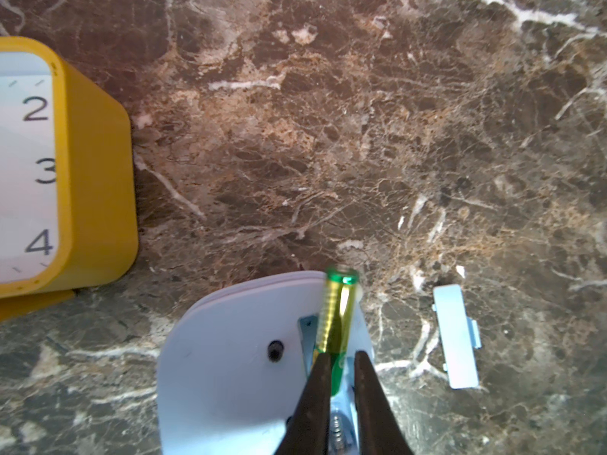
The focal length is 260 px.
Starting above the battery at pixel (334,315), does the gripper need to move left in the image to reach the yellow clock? yes
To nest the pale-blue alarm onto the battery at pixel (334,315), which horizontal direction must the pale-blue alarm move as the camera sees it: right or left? right
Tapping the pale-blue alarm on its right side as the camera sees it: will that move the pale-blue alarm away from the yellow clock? no
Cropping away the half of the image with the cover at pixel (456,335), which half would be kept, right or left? left
